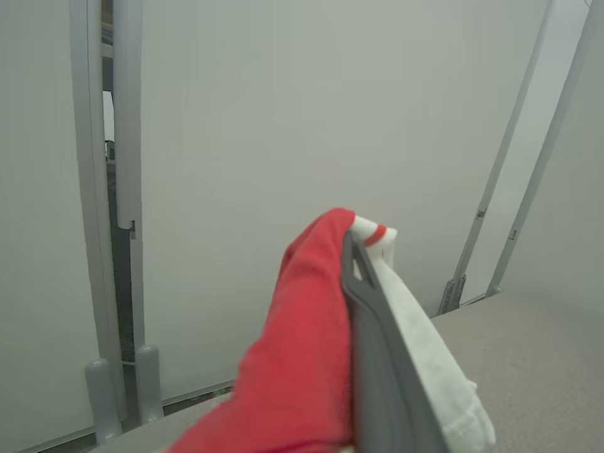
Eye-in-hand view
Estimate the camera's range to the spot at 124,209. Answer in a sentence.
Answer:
The range from the camera to the spot at 124,209 is 50.9 centimetres.
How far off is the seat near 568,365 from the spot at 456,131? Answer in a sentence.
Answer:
The distance from the spot at 456,131 to the seat near 568,365 is 60.8 centimetres.
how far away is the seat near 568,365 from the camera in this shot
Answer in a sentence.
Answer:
From where the picture was taken, the seat near 568,365 is about 48.9 centimetres away.
